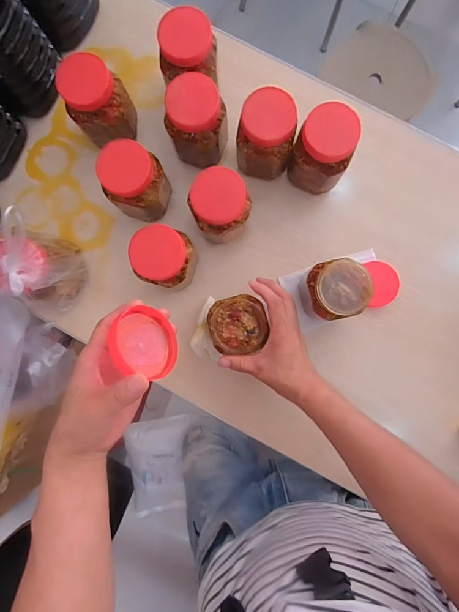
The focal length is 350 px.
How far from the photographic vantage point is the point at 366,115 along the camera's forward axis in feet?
1.727

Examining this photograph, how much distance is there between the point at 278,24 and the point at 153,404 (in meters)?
1.367

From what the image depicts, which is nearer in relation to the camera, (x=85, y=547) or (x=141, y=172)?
(x=85, y=547)

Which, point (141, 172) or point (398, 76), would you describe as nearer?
point (141, 172)

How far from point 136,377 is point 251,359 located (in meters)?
0.172

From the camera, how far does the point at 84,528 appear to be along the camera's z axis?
314 mm

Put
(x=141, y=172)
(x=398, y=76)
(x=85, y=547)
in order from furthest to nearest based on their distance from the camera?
(x=398, y=76)
(x=141, y=172)
(x=85, y=547)

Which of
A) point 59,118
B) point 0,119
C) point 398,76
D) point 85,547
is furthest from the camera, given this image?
point 398,76

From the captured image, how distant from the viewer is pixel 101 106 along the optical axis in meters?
0.467

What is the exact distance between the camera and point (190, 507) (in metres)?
0.620

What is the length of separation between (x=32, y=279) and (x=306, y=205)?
407 mm

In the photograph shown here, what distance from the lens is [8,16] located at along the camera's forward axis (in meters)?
0.442

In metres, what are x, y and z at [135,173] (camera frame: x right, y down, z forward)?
(-0.118, -0.167, 0.446)

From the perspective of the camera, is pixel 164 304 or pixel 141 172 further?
pixel 164 304

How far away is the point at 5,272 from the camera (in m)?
0.426

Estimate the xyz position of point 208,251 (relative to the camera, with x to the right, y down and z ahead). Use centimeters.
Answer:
(-3.3, -8.8, 57.0)

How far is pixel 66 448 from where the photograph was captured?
1.041 ft

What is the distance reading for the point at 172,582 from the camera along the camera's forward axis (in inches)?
33.18

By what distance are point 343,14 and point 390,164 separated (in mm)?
973

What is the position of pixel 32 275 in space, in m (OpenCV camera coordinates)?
(-0.243, -0.038, 0.438)

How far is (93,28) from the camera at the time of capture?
57.3cm

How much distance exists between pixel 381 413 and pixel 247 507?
0.839 feet

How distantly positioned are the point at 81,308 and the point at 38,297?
0.335 feet
